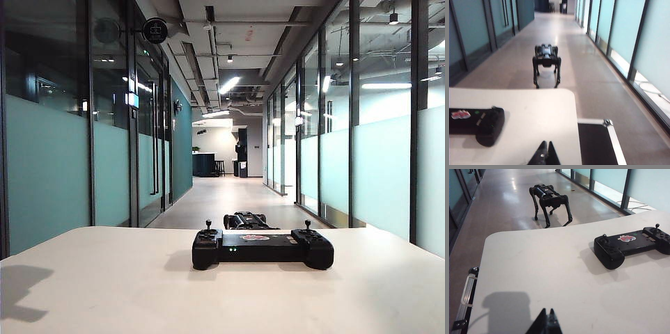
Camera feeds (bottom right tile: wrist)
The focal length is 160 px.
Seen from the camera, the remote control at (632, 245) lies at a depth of 0.43 metres.
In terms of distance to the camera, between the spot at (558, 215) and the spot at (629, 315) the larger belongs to the spot at (558, 215).
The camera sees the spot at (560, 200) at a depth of 1.67 metres.
